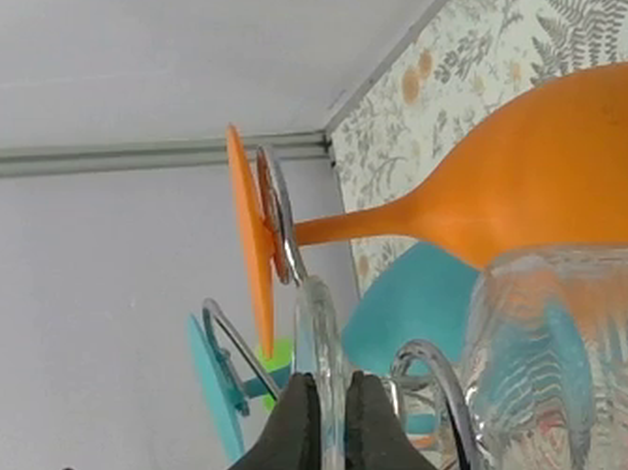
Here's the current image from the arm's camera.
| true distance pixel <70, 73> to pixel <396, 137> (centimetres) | 35.3 |
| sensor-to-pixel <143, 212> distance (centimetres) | 108.3 |
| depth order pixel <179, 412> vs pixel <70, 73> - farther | pixel <179, 412> |
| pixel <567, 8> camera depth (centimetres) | 61.6 |
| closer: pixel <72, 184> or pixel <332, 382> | pixel <332, 382> |
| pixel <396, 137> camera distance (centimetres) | 91.3 |
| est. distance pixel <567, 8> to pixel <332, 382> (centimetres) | 55.7 |
